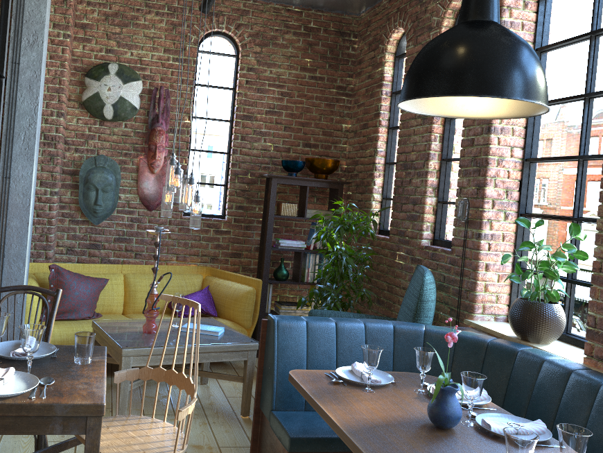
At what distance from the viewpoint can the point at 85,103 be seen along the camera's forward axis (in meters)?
5.22

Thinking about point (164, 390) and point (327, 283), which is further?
point (327, 283)

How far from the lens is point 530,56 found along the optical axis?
2.12 metres

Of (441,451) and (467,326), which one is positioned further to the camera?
(467,326)

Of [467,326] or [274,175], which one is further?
[274,175]

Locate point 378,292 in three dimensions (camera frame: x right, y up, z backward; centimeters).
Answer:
(64, -54, -519)

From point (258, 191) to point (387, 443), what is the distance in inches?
153

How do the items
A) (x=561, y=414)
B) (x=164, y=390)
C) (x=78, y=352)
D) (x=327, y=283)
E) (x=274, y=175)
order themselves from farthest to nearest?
(x=274, y=175) > (x=327, y=283) > (x=164, y=390) > (x=561, y=414) > (x=78, y=352)

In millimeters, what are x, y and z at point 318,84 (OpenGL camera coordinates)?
(160, 1384, -5941)

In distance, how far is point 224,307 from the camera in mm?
5249

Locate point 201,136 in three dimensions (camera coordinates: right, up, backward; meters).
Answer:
(-0.96, 0.86, -5.76)

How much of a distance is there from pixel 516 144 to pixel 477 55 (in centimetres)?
200

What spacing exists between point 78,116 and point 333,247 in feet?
8.31

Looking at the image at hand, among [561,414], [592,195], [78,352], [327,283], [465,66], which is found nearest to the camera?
[465,66]

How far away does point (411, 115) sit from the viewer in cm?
485

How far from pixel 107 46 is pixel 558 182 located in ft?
12.7

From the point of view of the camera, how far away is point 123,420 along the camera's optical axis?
2656mm

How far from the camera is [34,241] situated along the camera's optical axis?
4907mm

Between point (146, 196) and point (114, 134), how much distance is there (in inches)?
25.0

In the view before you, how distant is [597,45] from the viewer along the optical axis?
348 cm

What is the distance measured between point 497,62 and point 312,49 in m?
4.05

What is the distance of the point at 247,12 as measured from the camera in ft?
18.6

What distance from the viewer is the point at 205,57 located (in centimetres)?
571
